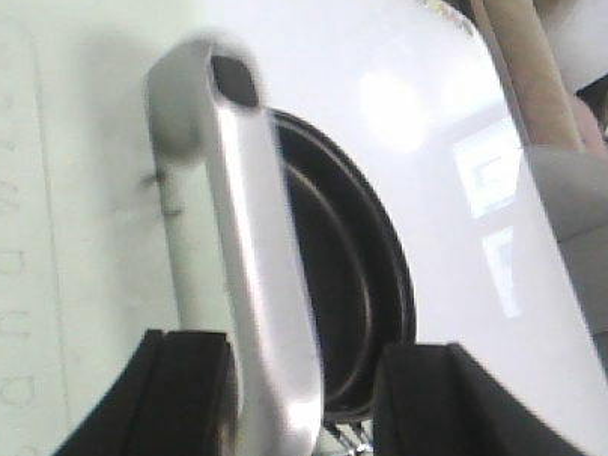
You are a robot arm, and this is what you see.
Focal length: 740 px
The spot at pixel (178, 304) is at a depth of 8.6 in.
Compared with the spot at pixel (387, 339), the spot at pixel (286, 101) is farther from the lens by 5.6 in.
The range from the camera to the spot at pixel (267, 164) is 8.5 in.
